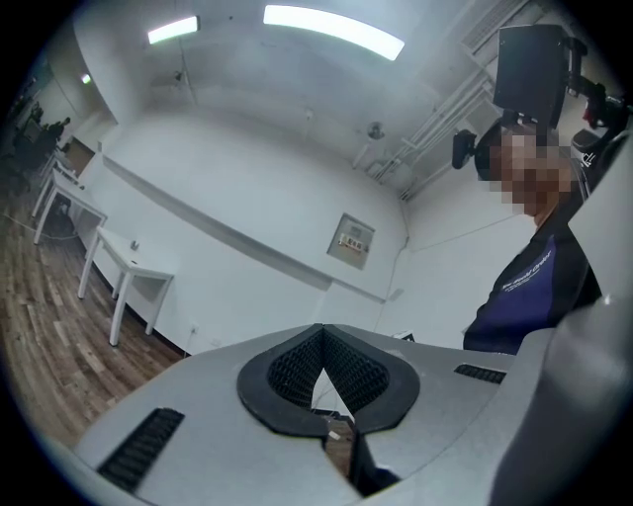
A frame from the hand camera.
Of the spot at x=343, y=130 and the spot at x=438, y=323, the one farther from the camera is the spot at x=343, y=130.
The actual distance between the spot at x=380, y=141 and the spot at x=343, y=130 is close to 1.6 feet.
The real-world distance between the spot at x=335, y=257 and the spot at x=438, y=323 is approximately 3.8 feet.
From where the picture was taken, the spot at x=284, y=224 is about 5.1 feet away.
